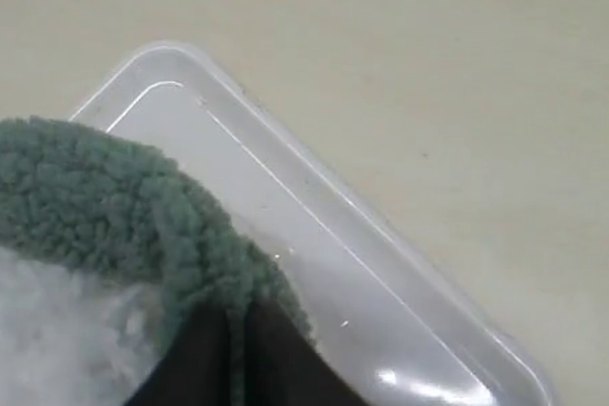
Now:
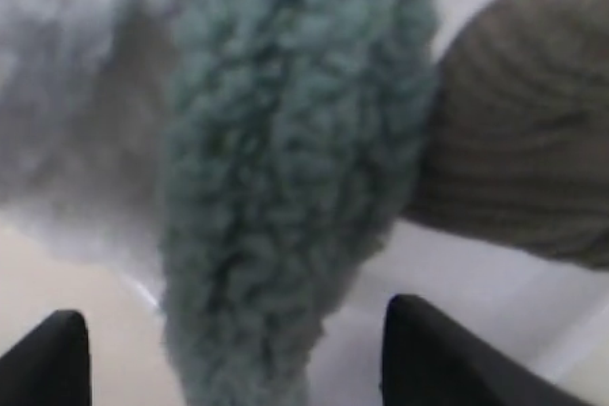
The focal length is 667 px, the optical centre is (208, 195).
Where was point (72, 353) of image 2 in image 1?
on the gripper
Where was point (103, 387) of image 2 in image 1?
out of view
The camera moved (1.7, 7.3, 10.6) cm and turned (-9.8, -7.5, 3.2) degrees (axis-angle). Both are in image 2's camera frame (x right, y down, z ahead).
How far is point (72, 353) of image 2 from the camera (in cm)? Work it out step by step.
Same point in image 1: it moves with the camera, so can't triangulate
Depth ≈ 10.8 cm
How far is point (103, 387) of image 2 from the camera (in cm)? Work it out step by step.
Same point in image 1: out of view, so can't triangulate
Depth ≈ 22.8 cm
